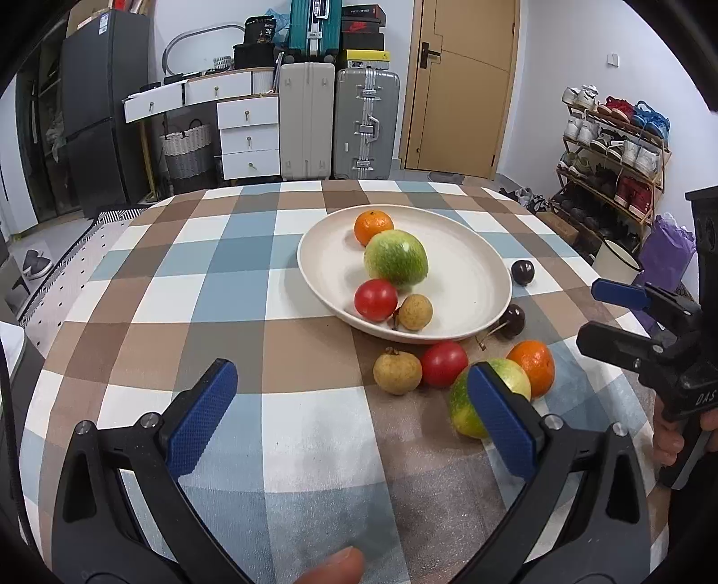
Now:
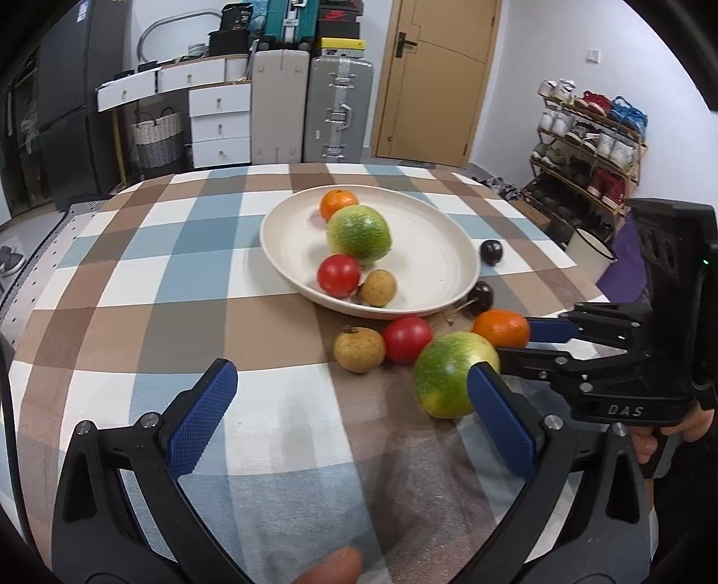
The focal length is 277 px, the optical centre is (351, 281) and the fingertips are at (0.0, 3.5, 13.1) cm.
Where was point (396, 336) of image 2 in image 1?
[433, 361]
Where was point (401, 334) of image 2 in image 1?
[438, 360]
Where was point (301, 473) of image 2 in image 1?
[335, 491]
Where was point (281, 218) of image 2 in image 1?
[317, 239]
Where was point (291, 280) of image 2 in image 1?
[328, 303]
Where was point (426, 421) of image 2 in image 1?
[457, 442]
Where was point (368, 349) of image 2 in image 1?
[408, 370]
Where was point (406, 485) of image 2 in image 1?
[434, 503]
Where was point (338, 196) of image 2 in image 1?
[372, 218]
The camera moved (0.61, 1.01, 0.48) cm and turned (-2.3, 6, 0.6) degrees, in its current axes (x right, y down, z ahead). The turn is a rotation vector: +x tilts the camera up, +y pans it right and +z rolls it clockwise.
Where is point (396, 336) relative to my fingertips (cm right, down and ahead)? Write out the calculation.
In image 1: (433, 361)
Lens distortion: too large to triangulate
Estimated depth: about 17.2 cm
Right of the camera = (x - centre x) * depth / focal length = (396 - 351) * 17.2 / 277 = 2.8 cm
Down from the camera = (y - centre y) * depth / focal length = (336 - 281) * 17.2 / 277 = 3.4 cm
From the fingertips = (right, down, depth) - fingertips = (2.8, 3.4, 17.2) - (0.0, 3.5, 13.1) = (2.8, -0.1, 4.1) cm
Between the fingers? no
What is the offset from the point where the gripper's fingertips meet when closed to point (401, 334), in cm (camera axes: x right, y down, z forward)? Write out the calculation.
In image 1: (438, 360)
Lens distortion: too large to triangulate
Estimated depth: about 17.1 cm
Right of the camera: about 3.2 cm
Down from the camera: about 3.4 cm
From the fingertips = (right, down, depth) - fingertips = (3.2, 3.4, 17.1) - (0.0, 3.5, 13.1) = (3.2, -0.1, 4.0) cm
Between the fingers? no
